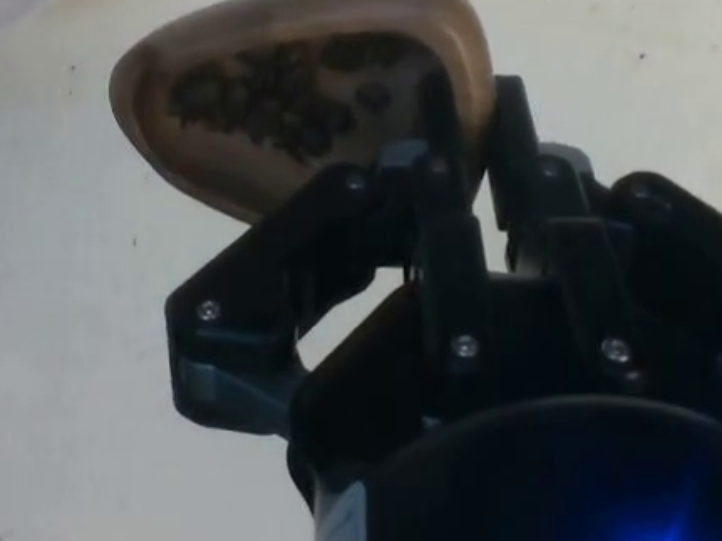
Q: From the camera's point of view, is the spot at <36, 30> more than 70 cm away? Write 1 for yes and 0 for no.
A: 0
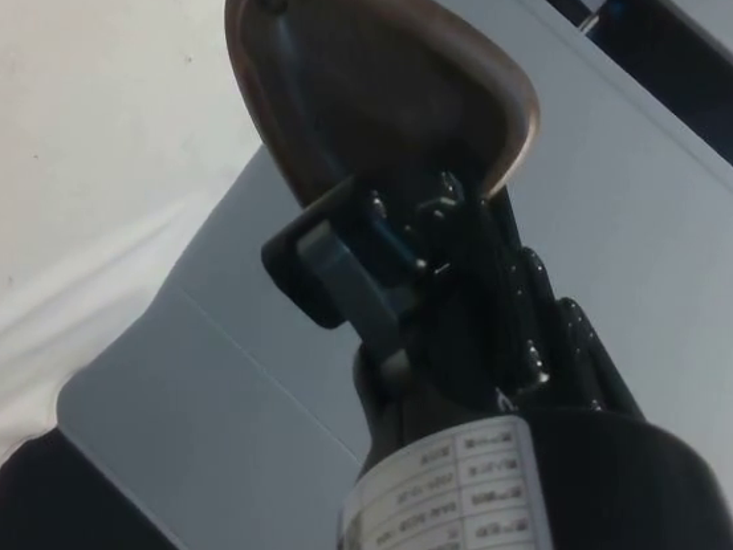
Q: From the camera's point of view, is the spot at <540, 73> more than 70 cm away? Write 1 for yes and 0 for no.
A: 1
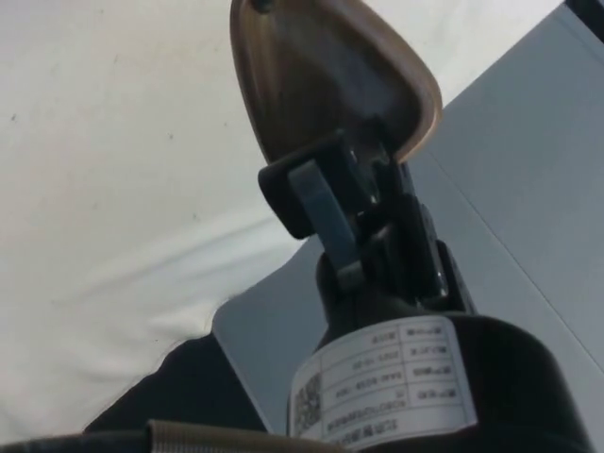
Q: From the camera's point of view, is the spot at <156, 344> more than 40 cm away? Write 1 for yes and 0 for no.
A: 1
